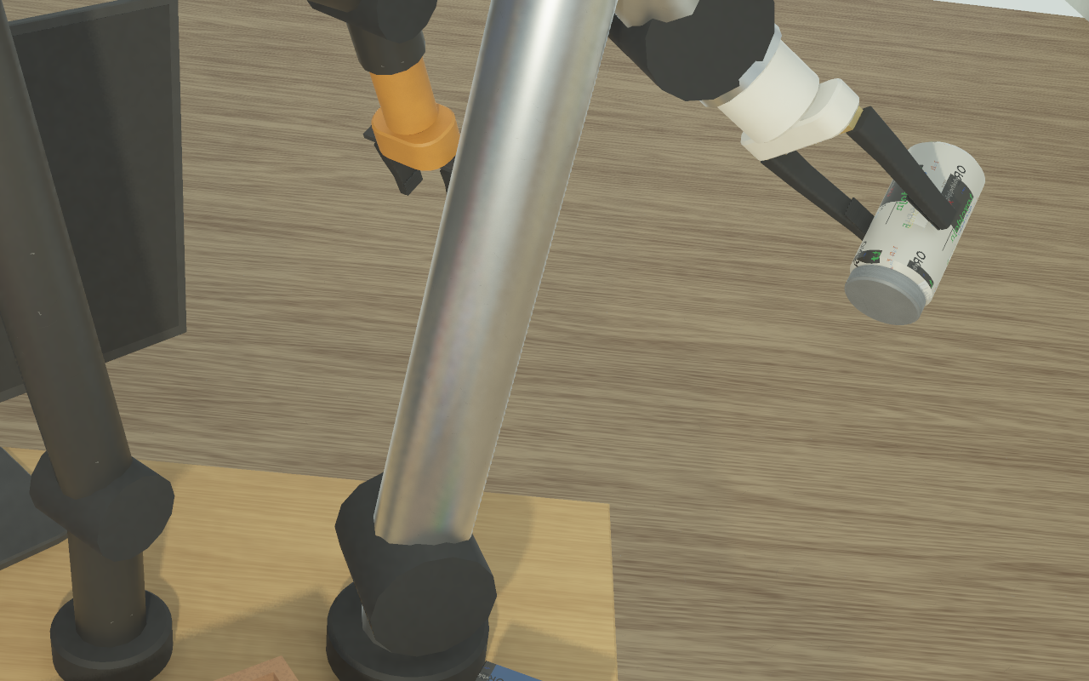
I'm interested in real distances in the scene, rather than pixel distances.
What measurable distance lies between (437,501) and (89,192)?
0.420 m

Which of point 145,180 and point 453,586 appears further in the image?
point 145,180

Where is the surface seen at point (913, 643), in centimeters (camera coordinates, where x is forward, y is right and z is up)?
(236.3, 61.0, -50.0)

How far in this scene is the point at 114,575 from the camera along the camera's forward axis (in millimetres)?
1096

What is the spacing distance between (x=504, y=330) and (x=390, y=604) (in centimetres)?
24.4

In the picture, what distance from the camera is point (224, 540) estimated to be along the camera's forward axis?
4.275 feet

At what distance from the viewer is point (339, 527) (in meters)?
1.173

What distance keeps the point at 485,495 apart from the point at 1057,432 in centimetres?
189.5

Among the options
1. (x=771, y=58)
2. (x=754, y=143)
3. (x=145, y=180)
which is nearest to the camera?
(x=771, y=58)

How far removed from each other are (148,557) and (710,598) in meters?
1.310

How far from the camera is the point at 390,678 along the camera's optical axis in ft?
3.749

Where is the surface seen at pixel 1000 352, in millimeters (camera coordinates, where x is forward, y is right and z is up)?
(3169, 1013, -27)

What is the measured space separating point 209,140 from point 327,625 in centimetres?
259.9

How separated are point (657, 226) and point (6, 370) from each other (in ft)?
7.787

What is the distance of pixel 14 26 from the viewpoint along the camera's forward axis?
110.0cm

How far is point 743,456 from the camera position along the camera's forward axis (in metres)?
2.738

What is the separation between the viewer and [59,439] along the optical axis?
3.296 ft

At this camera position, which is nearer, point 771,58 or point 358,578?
point 771,58

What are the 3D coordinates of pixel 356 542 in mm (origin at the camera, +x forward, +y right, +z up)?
(1138, -150, -161)

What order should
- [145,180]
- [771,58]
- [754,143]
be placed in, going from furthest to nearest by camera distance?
[145,180] > [754,143] > [771,58]

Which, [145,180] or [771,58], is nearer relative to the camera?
[771,58]

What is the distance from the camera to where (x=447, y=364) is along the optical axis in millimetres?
1023

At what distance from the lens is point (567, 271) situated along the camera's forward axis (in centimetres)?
324.6
